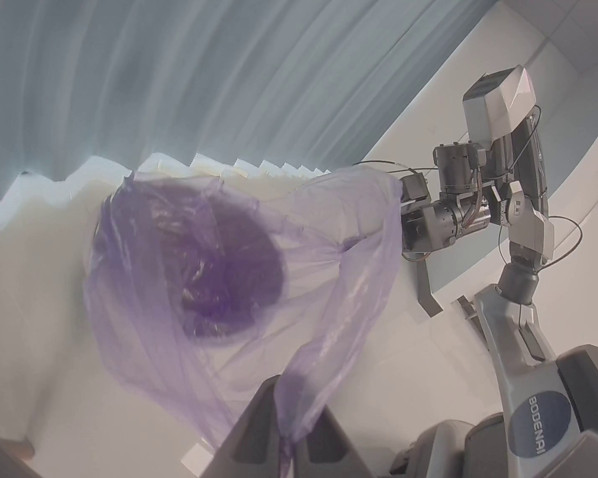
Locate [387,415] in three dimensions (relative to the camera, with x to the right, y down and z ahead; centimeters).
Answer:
(25.6, 47.6, 46.3)

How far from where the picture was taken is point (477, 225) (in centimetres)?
26.4

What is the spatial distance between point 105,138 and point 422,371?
1.313 metres

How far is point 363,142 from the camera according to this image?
70.06 inches

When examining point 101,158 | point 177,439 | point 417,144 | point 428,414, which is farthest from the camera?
point 417,144

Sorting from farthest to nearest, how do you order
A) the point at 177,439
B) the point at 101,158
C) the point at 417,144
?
the point at 417,144 > the point at 101,158 > the point at 177,439

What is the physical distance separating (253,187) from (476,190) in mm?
809

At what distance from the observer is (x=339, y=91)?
3.249 feet

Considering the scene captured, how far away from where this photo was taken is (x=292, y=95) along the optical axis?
0.819 metres

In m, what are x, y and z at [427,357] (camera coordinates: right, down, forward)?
(0.584, 0.508, 0.804)

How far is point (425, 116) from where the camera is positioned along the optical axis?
1.755 meters

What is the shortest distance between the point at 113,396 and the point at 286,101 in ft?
3.404

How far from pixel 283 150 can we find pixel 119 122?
2.560ft

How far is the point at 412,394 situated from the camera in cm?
57.8

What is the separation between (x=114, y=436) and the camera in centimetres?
16.1

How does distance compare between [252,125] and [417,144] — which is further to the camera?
[417,144]

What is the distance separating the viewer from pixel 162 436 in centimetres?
20.4

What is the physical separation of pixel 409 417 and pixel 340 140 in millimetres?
1545

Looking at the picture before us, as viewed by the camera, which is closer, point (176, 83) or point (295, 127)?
point (176, 83)

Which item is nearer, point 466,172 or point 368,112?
point 466,172

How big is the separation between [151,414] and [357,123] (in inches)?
67.47

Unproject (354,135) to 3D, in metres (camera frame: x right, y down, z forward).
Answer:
(0.414, -0.769, 1.537)

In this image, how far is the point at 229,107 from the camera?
0.699 m
